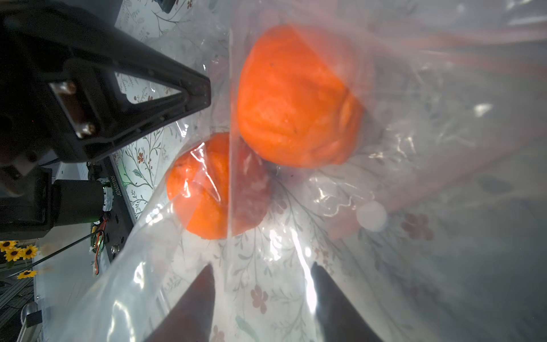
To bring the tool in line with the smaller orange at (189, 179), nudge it left.
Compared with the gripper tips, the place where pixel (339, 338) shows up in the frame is lower.
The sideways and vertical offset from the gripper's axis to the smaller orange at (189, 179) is 2.1 inches to the left and 0.9 inches up.
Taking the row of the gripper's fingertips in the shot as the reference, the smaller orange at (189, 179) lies above it.
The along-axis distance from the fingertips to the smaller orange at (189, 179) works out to 2.0 inches.
